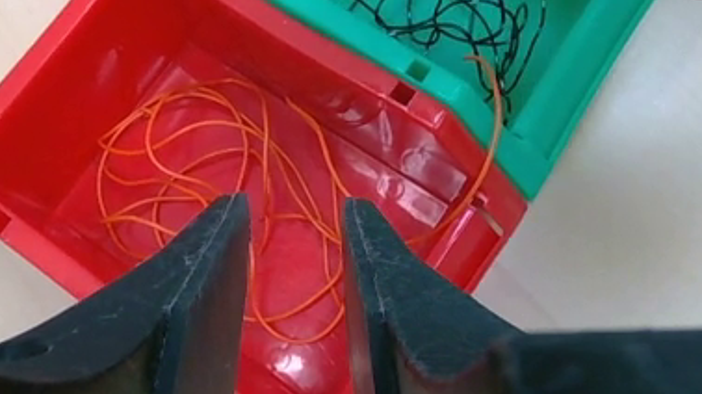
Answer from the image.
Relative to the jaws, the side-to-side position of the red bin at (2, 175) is 4.4 in left.
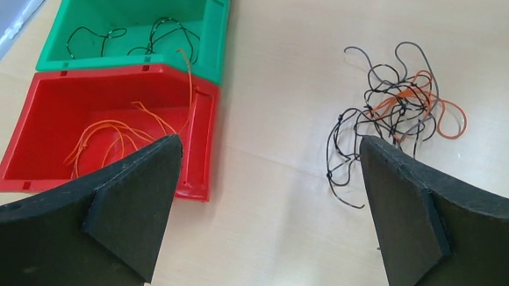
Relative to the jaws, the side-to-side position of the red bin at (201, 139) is 2.9 in left.
